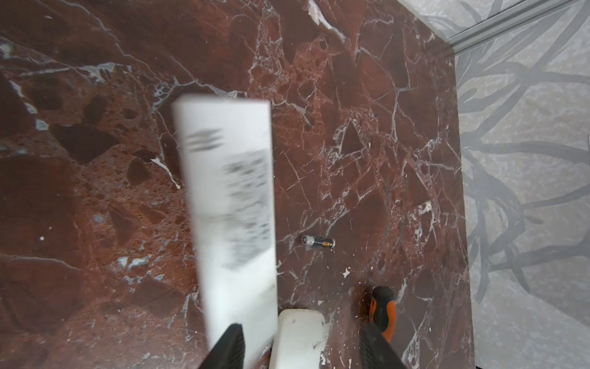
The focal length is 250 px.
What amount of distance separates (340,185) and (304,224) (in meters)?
0.073

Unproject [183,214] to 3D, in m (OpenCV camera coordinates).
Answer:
(-0.086, 0.022, 0.197)

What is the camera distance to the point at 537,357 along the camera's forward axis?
0.489 meters

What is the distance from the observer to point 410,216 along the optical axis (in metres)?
0.403

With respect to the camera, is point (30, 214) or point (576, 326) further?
point (576, 326)

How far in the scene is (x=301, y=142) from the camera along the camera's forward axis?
0.275m

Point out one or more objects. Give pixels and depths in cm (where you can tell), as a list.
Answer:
- long white rectangular remote (228, 205)
- orange-and-black screwdriver handle (383, 312): 29.9 cm

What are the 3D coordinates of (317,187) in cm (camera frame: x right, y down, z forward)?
(2.6, 0.4, 28.3)

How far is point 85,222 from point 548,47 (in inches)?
30.27

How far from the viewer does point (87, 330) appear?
157 millimetres

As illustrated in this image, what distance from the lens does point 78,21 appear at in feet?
0.560

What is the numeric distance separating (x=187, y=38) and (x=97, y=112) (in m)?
0.089

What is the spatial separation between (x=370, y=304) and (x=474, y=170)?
0.454 m

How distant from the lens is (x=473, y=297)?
578 mm

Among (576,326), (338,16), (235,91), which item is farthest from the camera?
(576,326)

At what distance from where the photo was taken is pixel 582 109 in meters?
0.454

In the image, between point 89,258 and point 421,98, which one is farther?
point 421,98

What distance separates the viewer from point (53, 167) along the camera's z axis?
0.156 meters
